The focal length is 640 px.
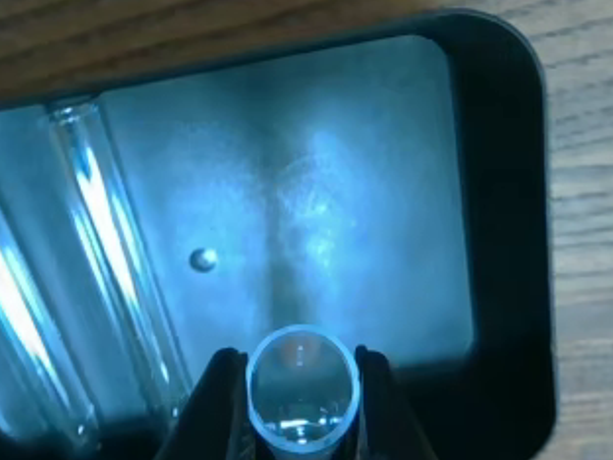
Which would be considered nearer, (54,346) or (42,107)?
(42,107)

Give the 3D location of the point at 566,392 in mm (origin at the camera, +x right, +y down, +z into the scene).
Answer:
(92, 57, 229)

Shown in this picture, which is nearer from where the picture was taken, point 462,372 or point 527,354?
point 527,354

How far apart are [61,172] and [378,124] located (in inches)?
3.58

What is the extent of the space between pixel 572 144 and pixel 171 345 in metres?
0.139

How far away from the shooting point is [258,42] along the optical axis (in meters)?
0.173

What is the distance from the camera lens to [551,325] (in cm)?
16.3

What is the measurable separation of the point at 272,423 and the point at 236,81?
11.8cm

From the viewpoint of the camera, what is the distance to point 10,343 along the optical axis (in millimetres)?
203

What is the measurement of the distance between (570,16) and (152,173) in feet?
0.416

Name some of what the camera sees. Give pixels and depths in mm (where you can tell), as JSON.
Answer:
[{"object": "clear test tube", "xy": [303, 390]}, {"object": "tray", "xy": [334, 197], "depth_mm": 190}]

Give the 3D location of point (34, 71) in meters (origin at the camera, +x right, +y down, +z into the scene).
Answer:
(-0.074, -0.043, 0.172)

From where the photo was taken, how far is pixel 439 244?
0.646ft

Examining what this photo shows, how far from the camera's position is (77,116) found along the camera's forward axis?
0.176 meters

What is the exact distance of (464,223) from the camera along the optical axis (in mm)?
194

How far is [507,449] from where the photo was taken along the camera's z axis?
186 mm

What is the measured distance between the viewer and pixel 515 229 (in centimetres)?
16.7
